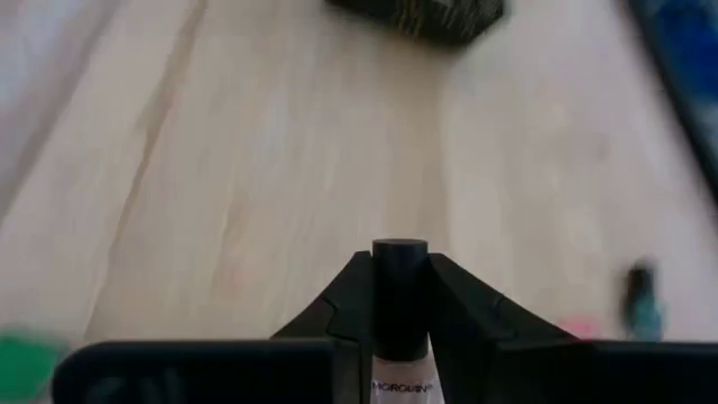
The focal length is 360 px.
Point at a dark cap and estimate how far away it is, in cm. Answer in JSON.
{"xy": [399, 254], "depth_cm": 9.4}
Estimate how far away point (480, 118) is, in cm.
30.0
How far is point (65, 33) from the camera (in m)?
0.209
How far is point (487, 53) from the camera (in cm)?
34.4
